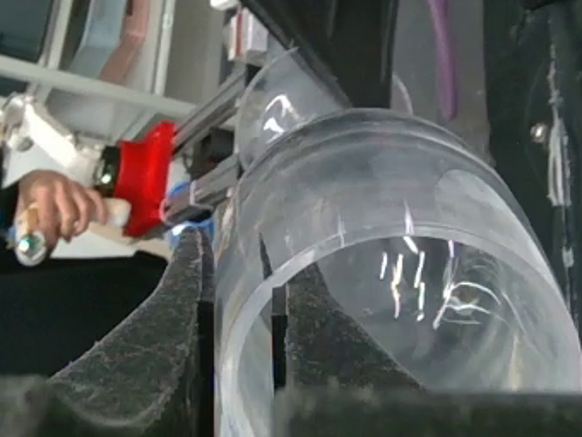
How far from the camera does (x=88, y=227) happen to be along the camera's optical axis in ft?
3.260

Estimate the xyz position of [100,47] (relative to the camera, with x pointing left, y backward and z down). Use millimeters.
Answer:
(562, -2146, -504)

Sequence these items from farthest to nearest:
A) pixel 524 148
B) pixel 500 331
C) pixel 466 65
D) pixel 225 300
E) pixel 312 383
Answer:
pixel 466 65 → pixel 524 148 → pixel 500 331 → pixel 225 300 → pixel 312 383

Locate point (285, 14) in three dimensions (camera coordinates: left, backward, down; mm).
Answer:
(2, -264, -74)

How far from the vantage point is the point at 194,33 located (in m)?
2.312

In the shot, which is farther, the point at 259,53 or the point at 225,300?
the point at 259,53

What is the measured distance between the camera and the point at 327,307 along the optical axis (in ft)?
0.330

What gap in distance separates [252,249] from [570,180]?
0.353 meters

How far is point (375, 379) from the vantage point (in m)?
0.080

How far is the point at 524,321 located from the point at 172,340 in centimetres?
8.5

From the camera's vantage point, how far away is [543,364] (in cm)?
14.7

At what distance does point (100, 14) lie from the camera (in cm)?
216.0

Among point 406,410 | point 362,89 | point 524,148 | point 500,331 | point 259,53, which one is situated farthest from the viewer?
point 259,53

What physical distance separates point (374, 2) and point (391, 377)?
215mm

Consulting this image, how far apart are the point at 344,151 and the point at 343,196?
16 mm

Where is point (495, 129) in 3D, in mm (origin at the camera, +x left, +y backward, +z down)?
(-139, -501, -61)

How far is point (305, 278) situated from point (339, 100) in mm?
172

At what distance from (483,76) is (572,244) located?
15.0cm

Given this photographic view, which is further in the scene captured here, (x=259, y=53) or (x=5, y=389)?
(x=259, y=53)

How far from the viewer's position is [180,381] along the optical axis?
0.250 feet

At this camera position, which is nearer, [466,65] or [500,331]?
[500,331]

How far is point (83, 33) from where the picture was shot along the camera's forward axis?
212.7cm

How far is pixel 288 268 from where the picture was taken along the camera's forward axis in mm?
118
